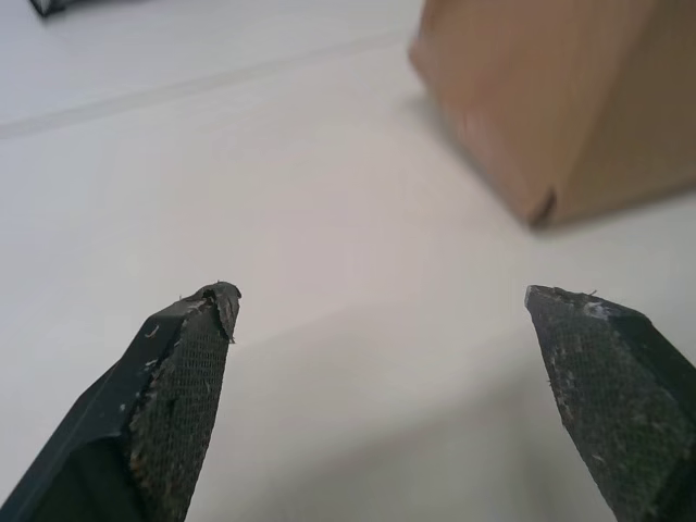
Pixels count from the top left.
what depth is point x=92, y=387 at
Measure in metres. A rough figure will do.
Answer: ~0.06 m
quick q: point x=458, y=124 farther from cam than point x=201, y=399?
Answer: yes
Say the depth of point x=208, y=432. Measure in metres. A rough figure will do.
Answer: ~0.08 m
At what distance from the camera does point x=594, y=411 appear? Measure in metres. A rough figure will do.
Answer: ~0.07 m
